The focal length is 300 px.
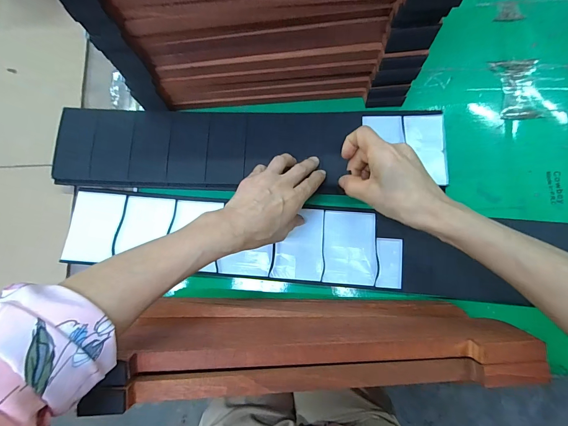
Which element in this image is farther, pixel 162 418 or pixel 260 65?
pixel 162 418

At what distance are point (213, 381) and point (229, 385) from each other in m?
0.01

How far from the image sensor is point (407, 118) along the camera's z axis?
37.7 centimetres

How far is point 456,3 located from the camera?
0.891 feet

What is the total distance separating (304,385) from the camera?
0.757 feet

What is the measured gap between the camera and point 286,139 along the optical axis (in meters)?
0.39

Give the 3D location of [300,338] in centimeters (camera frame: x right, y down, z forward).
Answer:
(1.4, 10.2, 24.5)

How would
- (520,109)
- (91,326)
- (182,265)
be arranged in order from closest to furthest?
1. (91,326)
2. (182,265)
3. (520,109)

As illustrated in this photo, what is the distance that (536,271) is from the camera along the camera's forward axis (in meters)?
0.22

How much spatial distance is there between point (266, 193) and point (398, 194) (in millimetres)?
124

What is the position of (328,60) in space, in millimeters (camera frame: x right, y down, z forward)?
(53, -183, 360)

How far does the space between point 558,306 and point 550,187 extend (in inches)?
9.24

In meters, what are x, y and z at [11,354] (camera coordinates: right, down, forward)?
(-0.145, 0.075, 0.160)

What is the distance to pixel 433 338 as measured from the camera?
239 mm

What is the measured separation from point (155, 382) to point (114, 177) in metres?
0.26

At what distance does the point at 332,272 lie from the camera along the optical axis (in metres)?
0.37

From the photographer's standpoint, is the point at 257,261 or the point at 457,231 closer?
the point at 457,231

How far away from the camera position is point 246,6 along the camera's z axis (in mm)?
280

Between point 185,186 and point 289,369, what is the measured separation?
25.6 centimetres

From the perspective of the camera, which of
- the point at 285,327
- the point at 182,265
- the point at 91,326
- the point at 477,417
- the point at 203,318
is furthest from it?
the point at 477,417

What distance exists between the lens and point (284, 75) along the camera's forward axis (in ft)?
1.25

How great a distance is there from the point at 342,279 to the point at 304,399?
0.807 ft

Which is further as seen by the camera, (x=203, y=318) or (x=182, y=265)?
(x=203, y=318)
